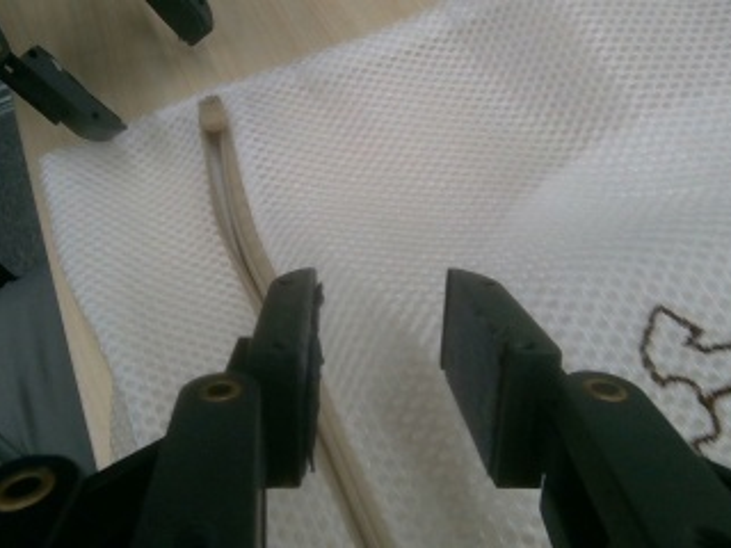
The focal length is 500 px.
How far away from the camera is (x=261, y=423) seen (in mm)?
64

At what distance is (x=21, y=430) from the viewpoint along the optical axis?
0.227 metres

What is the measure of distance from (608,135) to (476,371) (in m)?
0.147

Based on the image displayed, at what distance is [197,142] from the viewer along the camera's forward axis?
205mm

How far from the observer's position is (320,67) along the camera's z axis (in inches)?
8.56

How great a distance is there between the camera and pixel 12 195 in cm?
87.7

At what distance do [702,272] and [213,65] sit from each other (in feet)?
0.671

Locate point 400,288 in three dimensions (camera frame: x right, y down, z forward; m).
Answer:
(0.012, 0.005, 0.170)

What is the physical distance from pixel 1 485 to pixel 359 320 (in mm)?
117

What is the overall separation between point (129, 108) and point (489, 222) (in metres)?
0.166

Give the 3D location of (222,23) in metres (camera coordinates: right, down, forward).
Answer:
(-0.068, -0.119, 0.231)

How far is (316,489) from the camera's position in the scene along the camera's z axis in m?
0.141

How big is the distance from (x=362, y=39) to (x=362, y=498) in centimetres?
18.7

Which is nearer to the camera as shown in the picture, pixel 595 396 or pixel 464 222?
pixel 595 396

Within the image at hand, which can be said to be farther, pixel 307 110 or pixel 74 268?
pixel 307 110

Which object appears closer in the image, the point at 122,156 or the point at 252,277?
the point at 252,277

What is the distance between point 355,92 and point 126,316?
0.129 m

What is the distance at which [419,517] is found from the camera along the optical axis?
0.443 feet

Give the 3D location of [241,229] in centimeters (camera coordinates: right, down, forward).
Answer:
(-4.7, -1.7, 18.6)

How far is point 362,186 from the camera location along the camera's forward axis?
0.634 ft

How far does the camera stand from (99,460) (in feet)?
0.509

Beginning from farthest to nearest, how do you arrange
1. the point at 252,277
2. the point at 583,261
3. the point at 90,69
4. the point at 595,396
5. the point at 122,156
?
the point at 90,69 > the point at 122,156 > the point at 252,277 > the point at 583,261 > the point at 595,396

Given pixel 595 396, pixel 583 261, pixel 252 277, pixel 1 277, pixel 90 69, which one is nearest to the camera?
pixel 595 396
